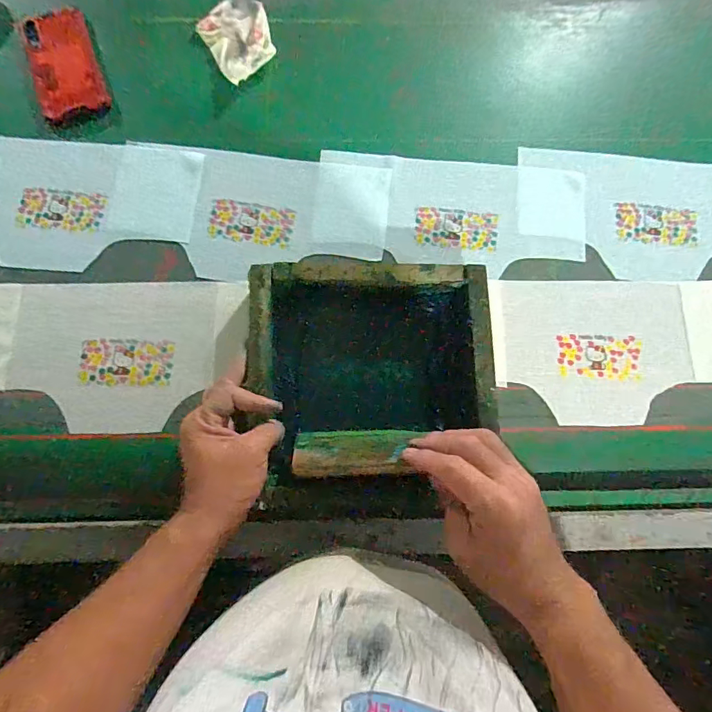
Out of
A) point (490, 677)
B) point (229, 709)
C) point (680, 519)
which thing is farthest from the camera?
point (680, 519)

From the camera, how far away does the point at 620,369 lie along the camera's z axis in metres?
0.516

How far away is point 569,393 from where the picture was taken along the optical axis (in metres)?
0.508

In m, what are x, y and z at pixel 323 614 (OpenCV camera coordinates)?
(-0.023, 0.182, 0.320)

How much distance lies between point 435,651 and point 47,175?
645 millimetres

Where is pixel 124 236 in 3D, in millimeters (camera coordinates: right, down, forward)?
(-274, -142, 539)

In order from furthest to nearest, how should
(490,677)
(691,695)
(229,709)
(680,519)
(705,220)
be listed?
(691,695) → (705,220) → (680,519) → (490,677) → (229,709)

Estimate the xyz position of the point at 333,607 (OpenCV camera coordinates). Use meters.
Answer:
(-0.016, 0.180, 0.326)

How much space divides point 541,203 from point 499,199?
0.051 m

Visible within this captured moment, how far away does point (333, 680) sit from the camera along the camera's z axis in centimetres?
27.3

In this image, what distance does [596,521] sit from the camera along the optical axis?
1.594 feet

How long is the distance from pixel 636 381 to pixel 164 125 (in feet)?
2.183

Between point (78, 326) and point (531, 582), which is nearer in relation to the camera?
point (531, 582)

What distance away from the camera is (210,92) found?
24.29 inches

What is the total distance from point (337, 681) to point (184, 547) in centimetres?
17.0

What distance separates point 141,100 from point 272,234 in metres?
0.269

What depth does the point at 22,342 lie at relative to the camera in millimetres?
506

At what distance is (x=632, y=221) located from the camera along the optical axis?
0.558 meters

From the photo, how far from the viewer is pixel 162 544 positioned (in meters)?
0.377

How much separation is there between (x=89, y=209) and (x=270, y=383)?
12.62 inches

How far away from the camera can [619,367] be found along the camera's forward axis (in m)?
0.518

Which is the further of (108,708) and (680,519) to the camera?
(680,519)

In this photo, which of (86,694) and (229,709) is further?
(86,694)
